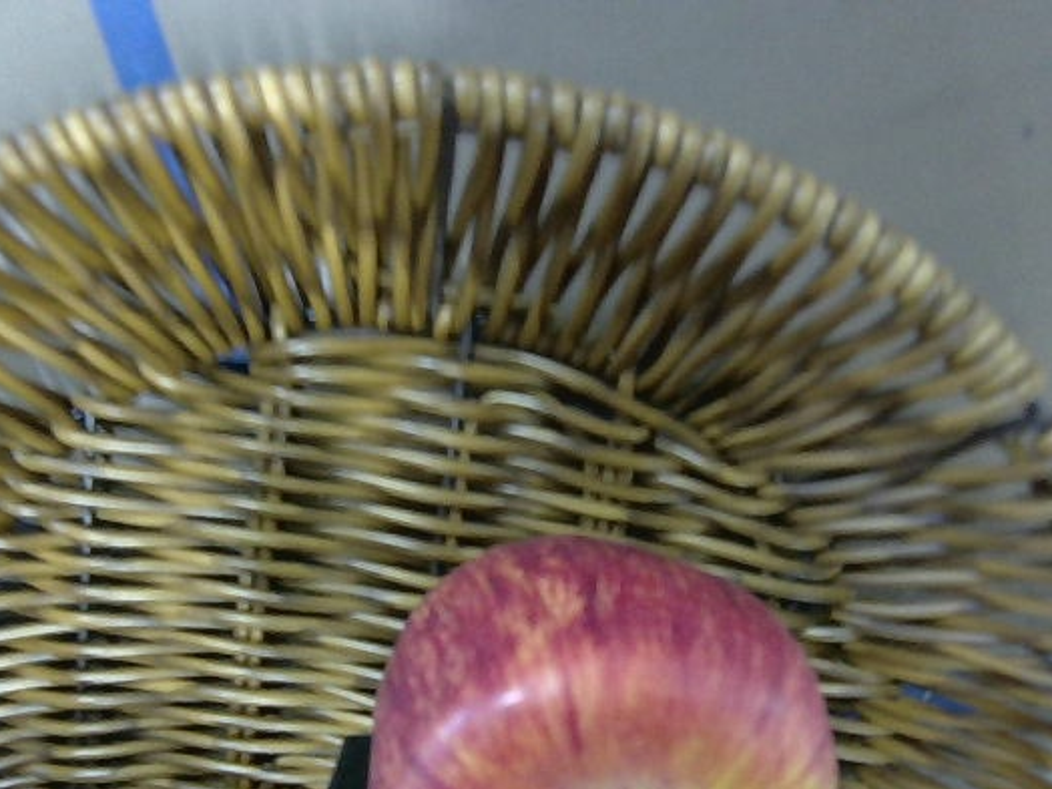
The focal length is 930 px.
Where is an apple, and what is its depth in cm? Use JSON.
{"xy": [603, 771], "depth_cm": 10.8}
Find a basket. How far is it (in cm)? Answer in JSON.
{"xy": [215, 360], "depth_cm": 16.2}
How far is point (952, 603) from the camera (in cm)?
15.7
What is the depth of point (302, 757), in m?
0.179
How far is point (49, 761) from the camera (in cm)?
18.0
